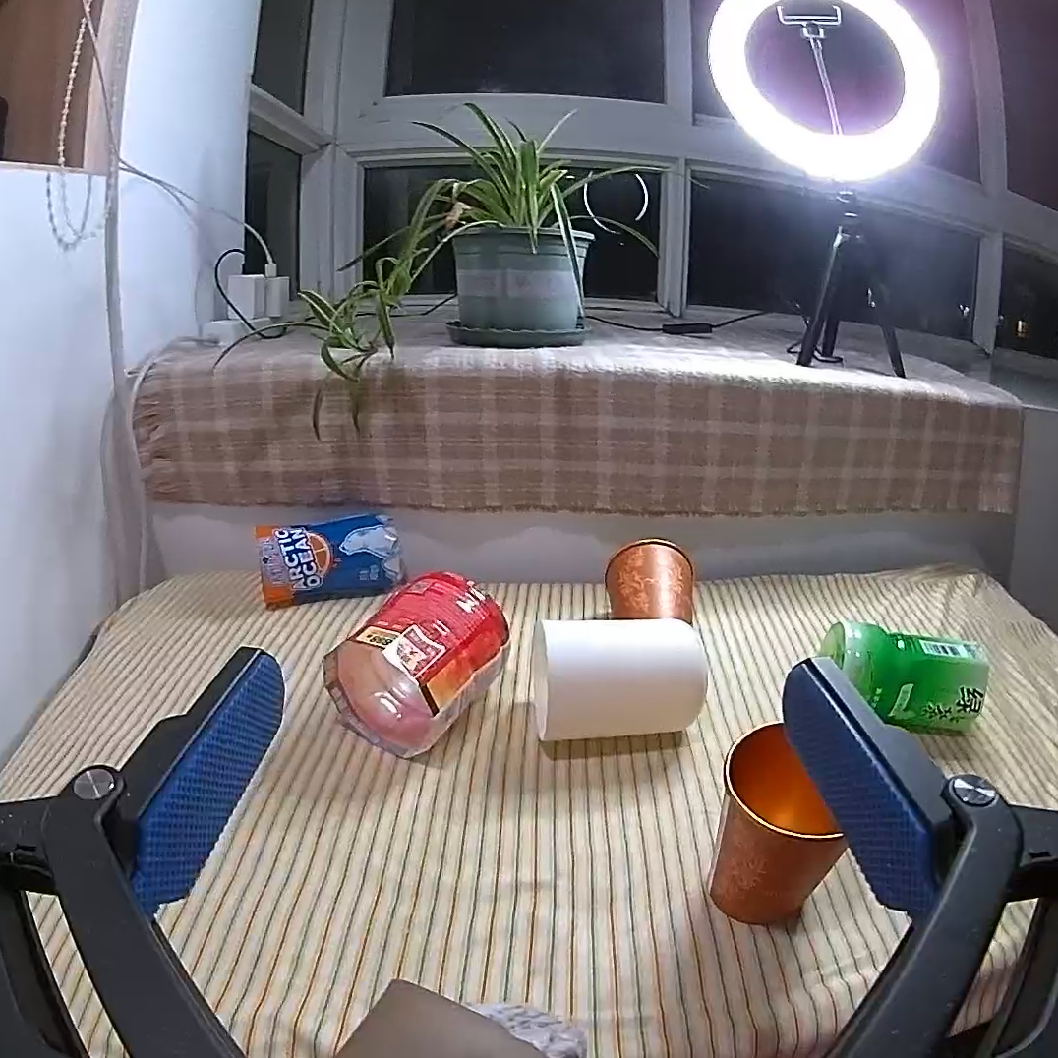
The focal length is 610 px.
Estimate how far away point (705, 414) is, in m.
0.501
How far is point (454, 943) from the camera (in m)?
0.210
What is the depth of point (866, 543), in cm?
55.0
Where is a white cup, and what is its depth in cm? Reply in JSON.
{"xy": [603, 678], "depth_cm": 31.7}
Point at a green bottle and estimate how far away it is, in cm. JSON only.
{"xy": [919, 682], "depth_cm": 31.1}
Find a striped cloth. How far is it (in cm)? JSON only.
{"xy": [658, 426], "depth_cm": 50.4}
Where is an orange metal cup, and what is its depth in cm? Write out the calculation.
Position in the image: (652, 571)
Opposite edges: (606, 581), (693, 581)
Size in the image = 693 - 606 = 87 px
Actual size ≈ 6.5 cm
Distance = focal length × actual size / size in the image = 610 × 6.5 / 87 = 45.6 cm
